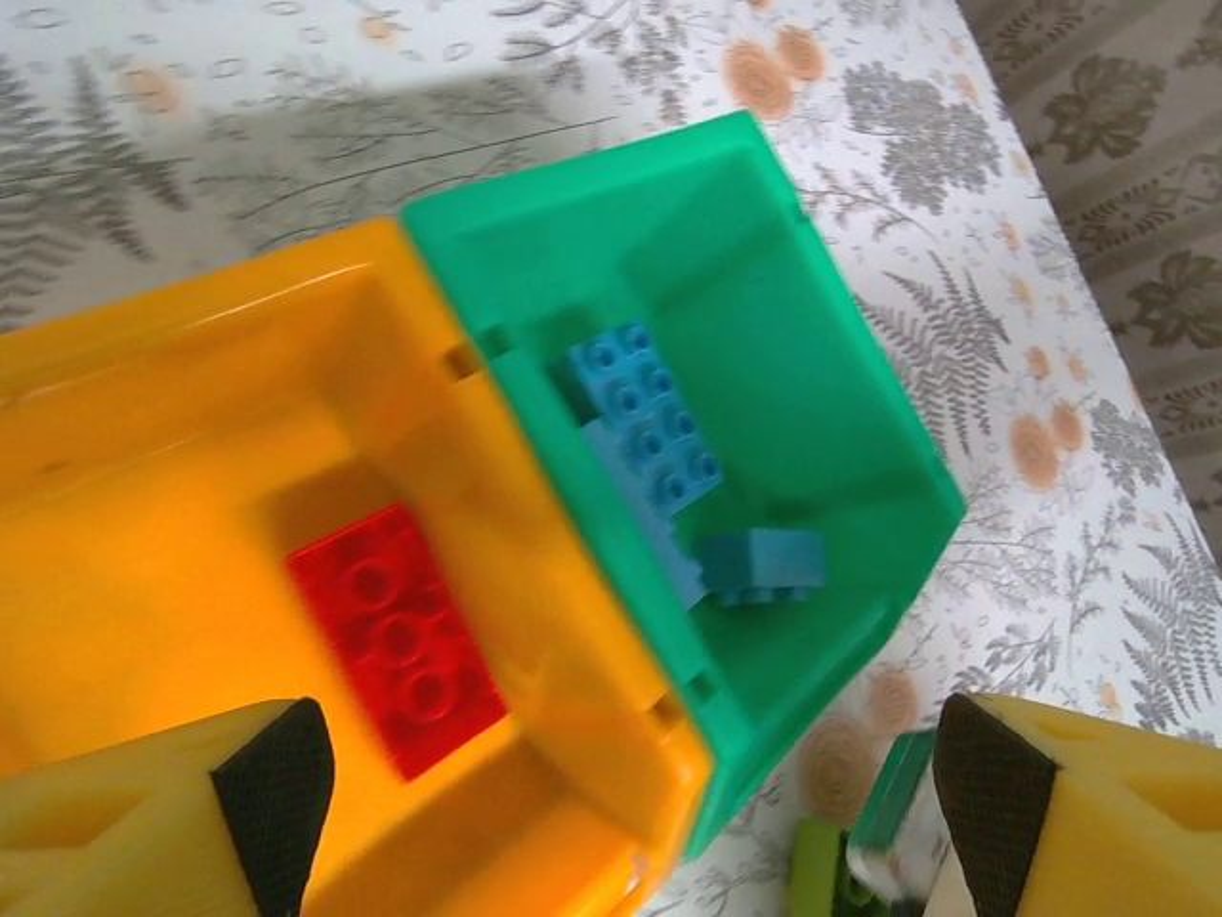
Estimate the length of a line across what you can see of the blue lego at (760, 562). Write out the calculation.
Physical span ≈ 2.4 cm
Opposite edges: (759, 529), (763, 601)
Span in the image = sqrt((763 - 759)^2 + (601 - 529)^2) = 72 px
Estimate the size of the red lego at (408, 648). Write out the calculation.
Physical span ≈ 6.3 cm
Opposite edges: (343, 530), (461, 744)
Span in the image = sqrt((461 - 343)^2 + (744 - 530)^2) = 244 px
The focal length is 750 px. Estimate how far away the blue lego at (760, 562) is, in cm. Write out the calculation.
Distance = focal length * physical span / span in the image = 750 * 2.4 / 72 = 25.0 cm
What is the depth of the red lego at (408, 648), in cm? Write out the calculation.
Distance = focal length * physical span / span in the image = 750 * 6.3 / 244 = 19.4 cm
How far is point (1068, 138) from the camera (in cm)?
50.7
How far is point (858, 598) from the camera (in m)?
0.253
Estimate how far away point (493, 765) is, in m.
0.216
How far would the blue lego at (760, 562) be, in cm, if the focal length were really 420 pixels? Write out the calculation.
Distance = focal length * physical span / span in the image = 420 * 2.4 / 72 = 14.0 cm
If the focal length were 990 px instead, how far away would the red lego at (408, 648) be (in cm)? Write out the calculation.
Distance = focal length * physical span / span in the image = 990 * 6.3 / 244 = 25.6 cm
